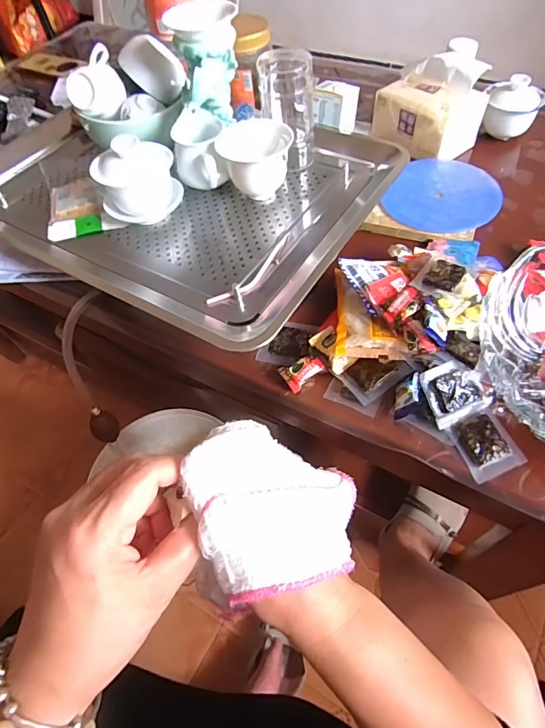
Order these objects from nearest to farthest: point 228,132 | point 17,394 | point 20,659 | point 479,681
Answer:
point 20,659 < point 479,681 < point 228,132 < point 17,394

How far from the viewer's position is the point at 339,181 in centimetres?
57.8

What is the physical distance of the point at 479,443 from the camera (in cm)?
38.3

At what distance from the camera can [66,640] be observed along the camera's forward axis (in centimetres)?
18.8

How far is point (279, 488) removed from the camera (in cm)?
23.7

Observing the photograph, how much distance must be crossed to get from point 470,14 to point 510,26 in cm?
19.5

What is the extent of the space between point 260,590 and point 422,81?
716 mm

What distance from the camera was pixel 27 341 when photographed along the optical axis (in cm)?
118.0

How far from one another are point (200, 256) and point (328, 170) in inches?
9.00

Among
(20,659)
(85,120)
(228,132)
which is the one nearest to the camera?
(20,659)

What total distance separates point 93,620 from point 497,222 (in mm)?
629

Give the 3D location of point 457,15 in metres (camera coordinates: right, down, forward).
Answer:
(0.862, -1.615, 2.019)

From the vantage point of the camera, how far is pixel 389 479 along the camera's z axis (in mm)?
724

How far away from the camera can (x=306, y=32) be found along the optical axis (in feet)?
7.153

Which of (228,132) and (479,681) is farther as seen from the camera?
(228,132)

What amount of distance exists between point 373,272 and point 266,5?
7.312 feet

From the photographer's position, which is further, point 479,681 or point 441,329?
point 441,329

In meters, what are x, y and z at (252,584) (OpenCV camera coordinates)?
(-0.010, 0.112, 0.214)

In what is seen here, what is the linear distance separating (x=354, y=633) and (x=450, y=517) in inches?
19.95

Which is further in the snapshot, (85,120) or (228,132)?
(85,120)

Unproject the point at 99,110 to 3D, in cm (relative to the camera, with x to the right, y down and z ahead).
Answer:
(-24.0, -35.1, 60.9)

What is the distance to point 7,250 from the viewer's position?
0.583m

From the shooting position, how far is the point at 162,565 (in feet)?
0.713
